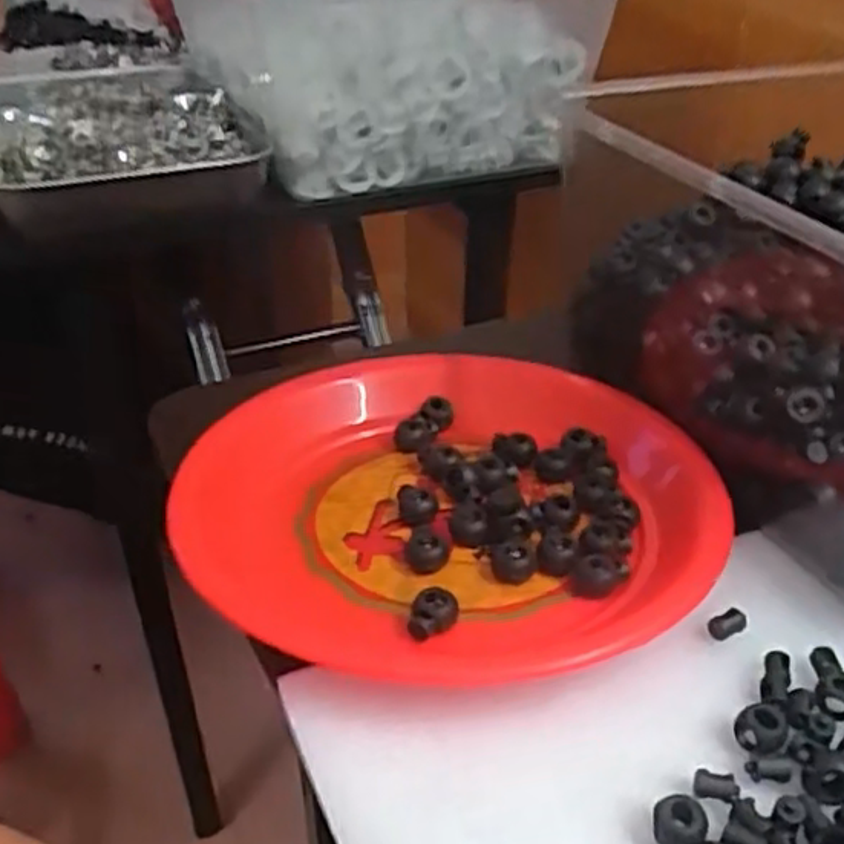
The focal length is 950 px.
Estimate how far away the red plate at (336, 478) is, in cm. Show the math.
Opposite edges: (167, 521), (733, 521)
Actual size: about 24.8 cm
Size in the image = 733 - 167 = 566 px
Depth = focal length * actual size / size in the image = 950 * 24.8 / 566 = 41.6 cm
